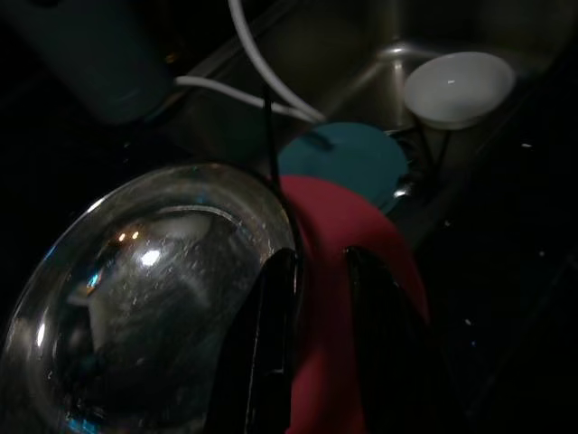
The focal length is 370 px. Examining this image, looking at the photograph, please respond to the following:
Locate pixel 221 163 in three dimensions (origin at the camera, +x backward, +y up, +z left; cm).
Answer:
(-19.2, 2.6, 3.5)

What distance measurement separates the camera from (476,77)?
1.884ft

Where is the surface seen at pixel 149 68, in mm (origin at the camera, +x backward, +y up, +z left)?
(-414, 165, 158)

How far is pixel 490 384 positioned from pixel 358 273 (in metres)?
0.144

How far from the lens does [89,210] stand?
0.670ft

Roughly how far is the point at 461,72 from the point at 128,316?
610 mm

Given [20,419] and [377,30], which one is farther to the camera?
[377,30]

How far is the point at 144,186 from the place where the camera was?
0.683 feet

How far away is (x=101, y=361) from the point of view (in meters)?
0.175

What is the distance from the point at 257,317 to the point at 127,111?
41.4 cm

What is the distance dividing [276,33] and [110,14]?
0.227 metres

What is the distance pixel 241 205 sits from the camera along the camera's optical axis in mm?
183

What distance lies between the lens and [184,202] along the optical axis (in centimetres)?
20.3

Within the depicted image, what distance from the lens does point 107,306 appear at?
18.9cm

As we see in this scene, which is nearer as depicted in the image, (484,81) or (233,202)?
(233,202)

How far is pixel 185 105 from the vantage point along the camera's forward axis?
46.1 centimetres

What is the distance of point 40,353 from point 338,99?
1.866 feet

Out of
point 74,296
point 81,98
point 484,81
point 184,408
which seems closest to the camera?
point 184,408

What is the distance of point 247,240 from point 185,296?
1.64 inches

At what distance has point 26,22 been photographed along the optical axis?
0.337 meters

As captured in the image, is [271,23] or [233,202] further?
[271,23]

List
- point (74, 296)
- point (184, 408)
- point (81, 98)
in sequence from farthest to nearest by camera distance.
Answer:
point (81, 98), point (74, 296), point (184, 408)

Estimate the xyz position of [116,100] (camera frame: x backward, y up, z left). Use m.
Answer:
(-0.413, 0.127, 0.194)
